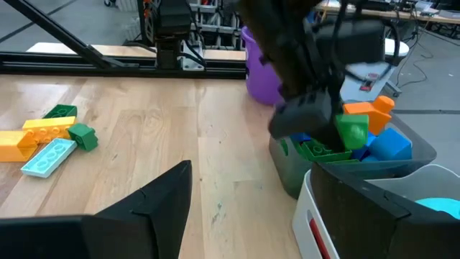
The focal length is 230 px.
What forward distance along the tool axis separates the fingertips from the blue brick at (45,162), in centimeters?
17.8
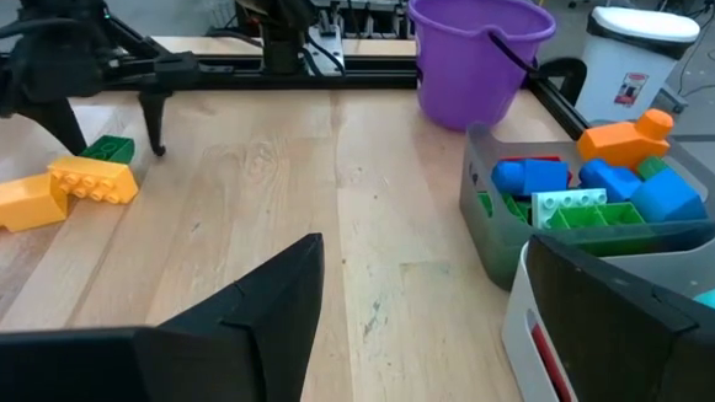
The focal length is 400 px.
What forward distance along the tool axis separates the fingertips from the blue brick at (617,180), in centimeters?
21.4
